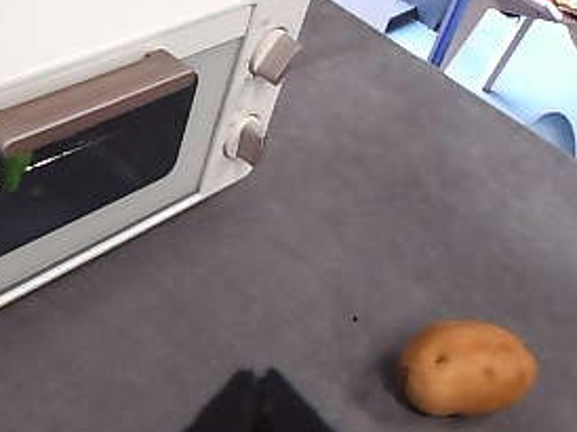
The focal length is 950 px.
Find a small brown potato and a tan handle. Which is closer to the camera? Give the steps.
Small brown potato: at (466, 367), depth ≈ 61.8 cm
Tan handle: at (17, 129), depth ≈ 45.8 cm
Compare the depths: 45.8 < 61.8
Closer to the camera: tan handle
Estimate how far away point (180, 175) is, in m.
0.671
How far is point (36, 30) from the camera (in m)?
0.500
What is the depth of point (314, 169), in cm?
81.8
